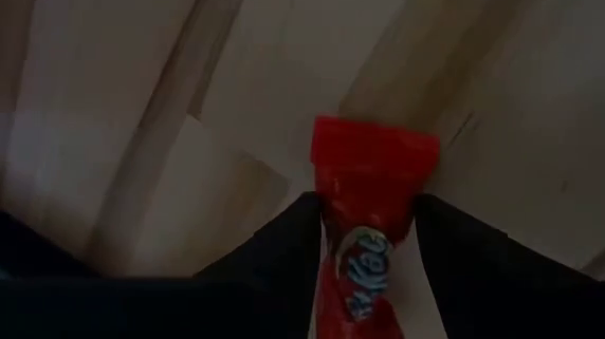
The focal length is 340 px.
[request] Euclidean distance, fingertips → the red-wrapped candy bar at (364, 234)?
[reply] 0.6 inches
